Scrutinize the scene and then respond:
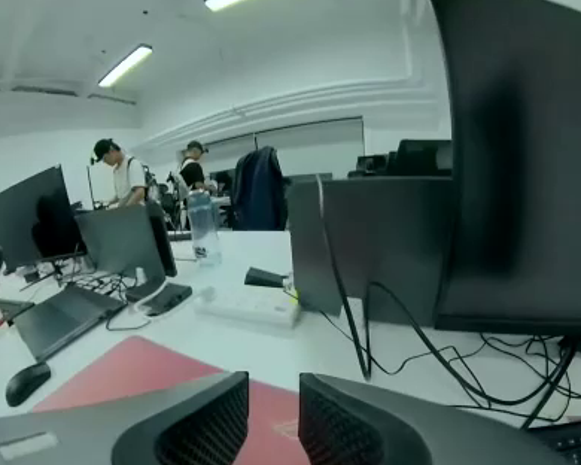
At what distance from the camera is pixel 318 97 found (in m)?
2.77

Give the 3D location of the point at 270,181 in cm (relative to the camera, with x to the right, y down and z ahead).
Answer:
(-11.5, -30.2, 130.5)

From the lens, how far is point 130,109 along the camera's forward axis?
3990 millimetres

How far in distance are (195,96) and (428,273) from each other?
4460 mm

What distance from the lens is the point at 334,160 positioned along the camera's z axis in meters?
3.35

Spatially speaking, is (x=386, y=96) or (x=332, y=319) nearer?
(x=332, y=319)

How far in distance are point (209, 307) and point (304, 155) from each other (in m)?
3.38

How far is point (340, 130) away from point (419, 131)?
43.07 inches

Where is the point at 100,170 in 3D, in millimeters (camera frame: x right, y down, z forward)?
(-3543, -1288, 3423)

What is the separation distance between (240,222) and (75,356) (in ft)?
3.92

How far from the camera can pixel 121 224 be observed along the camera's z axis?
1.882 feet

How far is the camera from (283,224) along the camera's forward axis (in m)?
1.36

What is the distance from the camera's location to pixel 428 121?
265.7 cm

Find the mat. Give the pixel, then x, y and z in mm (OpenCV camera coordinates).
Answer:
(116, 370), at (-295, 227, 273)

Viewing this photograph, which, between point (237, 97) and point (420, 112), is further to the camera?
point (237, 97)

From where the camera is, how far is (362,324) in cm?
36.3

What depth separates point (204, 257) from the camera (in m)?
0.70

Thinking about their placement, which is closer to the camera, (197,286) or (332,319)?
(332,319)
